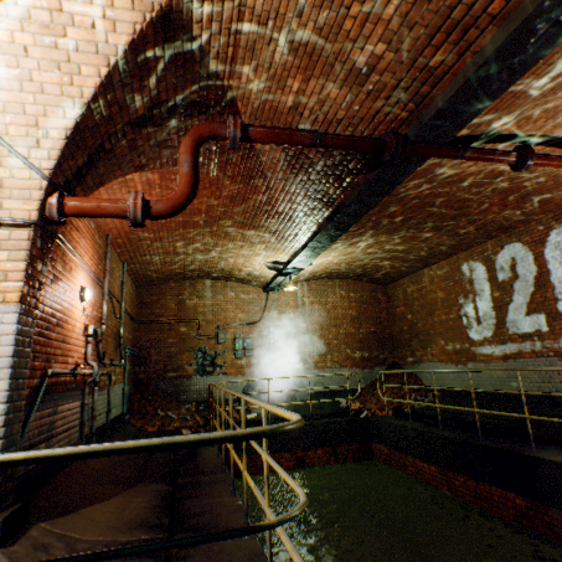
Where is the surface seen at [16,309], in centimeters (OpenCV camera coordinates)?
(-229, 23, 355)

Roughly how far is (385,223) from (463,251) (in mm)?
3371

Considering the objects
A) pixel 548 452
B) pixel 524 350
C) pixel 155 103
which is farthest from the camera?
pixel 524 350

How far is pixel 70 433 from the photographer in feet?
19.7

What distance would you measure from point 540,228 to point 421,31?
686 centimetres

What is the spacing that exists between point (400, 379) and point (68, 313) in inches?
442

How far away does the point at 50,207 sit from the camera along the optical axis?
375cm

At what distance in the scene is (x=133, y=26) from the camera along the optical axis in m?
3.26

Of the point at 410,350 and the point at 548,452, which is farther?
the point at 410,350

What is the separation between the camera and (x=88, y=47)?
3.31 metres

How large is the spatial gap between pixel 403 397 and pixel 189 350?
7.32 m

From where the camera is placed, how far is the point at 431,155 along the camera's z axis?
5071 mm

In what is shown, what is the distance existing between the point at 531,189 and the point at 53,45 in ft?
26.7

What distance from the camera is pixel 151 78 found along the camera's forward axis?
3900 mm

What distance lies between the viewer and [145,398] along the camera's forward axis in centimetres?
1242

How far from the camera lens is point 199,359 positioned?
1366 centimetres

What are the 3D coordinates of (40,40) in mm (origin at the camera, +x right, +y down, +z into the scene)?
(-1970, -1987, 3222)

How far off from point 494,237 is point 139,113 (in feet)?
29.7

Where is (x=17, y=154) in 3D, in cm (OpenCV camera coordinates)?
(-231, -113, 351)

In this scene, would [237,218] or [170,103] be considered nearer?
[170,103]

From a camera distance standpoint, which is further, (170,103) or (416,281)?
(416,281)

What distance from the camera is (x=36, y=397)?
4.43m

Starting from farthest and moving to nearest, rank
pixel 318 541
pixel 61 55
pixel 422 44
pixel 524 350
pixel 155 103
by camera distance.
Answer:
pixel 318 541, pixel 524 350, pixel 155 103, pixel 422 44, pixel 61 55
